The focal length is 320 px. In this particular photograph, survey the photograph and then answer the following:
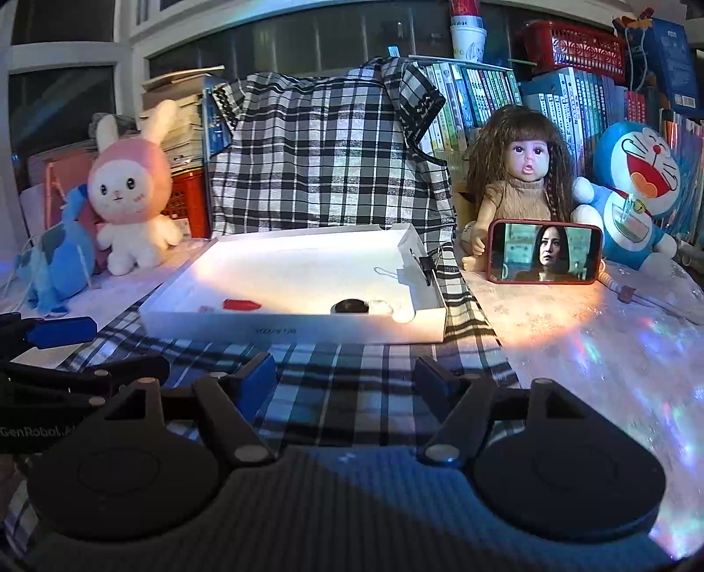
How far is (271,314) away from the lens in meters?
0.277

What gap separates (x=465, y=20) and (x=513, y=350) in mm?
619

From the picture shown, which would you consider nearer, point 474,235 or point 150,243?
point 474,235

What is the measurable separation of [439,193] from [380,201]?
91mm

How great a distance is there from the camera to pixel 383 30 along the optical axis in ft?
2.084

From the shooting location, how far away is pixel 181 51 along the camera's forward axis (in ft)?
2.331

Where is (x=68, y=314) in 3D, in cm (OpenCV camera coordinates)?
(-41.3, 5.2, 35.3)

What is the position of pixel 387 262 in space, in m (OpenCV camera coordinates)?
(0.052, -0.023, 0.432)

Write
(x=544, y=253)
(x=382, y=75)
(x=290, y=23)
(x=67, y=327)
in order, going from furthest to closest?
(x=290, y=23), (x=382, y=75), (x=544, y=253), (x=67, y=327)

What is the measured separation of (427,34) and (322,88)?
391 millimetres

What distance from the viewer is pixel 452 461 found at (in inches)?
2.11

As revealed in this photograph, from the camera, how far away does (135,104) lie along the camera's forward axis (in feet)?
2.362

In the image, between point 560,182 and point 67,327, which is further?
point 560,182

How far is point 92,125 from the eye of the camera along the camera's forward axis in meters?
0.569

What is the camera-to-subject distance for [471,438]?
61mm

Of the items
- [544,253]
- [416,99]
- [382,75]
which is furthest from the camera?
[382,75]

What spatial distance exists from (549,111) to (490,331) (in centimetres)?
41.4

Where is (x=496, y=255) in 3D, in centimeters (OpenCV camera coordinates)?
(18.0, -2.9, 37.0)

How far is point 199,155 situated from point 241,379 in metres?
0.561

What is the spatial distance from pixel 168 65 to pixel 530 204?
3.261ft

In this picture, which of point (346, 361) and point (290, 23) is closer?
point (346, 361)

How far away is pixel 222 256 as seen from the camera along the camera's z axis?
0.476 meters

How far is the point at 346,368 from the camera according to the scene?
0.258m
